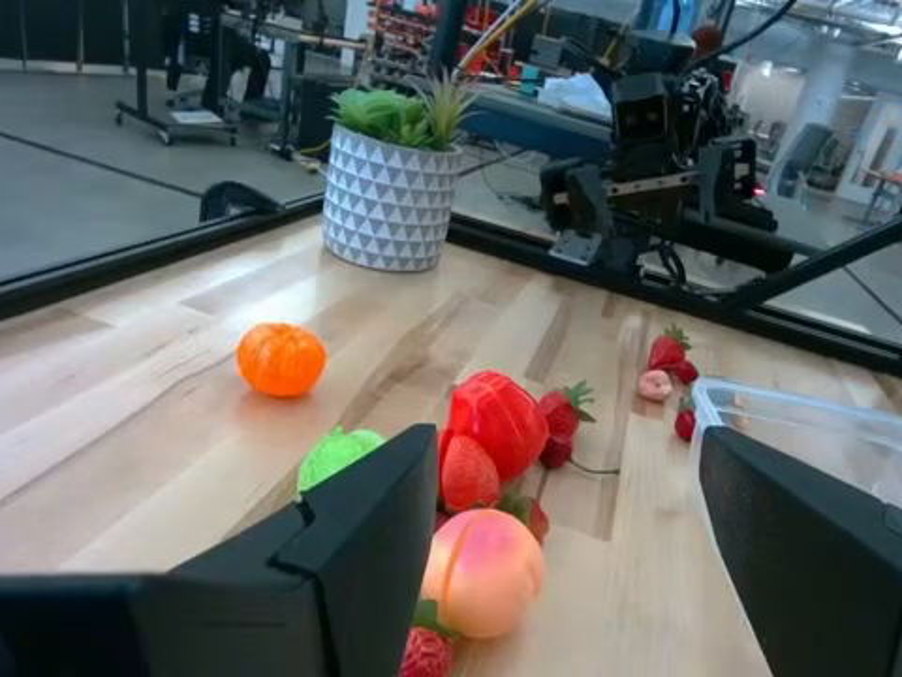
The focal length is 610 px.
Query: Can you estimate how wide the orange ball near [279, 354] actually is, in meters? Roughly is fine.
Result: 0.05 meters
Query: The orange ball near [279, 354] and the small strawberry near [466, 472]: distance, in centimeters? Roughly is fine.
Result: 15 centimeters
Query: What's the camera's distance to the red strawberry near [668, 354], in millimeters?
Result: 567 millimeters
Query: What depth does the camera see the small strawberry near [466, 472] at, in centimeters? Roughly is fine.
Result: 30 centimeters
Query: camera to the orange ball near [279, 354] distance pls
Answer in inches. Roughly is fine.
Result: 15 inches
